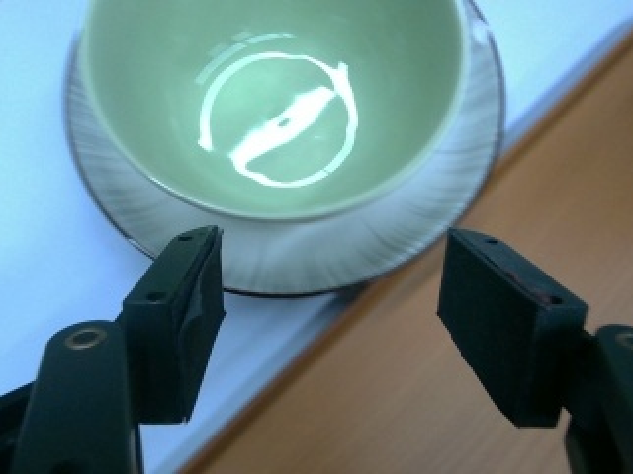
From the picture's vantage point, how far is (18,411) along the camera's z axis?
62mm

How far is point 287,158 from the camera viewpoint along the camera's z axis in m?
0.228

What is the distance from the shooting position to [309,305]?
21.7cm

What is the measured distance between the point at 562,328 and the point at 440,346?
15.5 cm

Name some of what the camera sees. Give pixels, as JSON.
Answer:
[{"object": "green bowl", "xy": [277, 97]}, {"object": "plate", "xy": [307, 261]}]

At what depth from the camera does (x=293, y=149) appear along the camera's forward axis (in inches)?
9.04

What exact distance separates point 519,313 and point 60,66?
0.274 metres

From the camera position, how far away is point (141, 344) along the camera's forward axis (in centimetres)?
6.9

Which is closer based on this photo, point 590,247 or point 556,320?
point 556,320

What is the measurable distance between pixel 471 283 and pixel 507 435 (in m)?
0.166

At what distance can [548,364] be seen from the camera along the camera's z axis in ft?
0.245

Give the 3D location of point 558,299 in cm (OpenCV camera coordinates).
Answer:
(4.0, 1.0, 7.4)

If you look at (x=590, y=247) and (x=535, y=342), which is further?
(x=590, y=247)

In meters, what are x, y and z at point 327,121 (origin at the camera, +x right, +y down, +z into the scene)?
(0.006, -0.063, 0.236)

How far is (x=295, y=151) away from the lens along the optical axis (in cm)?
23.0

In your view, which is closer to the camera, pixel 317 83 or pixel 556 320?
pixel 556 320

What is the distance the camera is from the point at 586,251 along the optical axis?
23.6 centimetres

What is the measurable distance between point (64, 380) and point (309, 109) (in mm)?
204
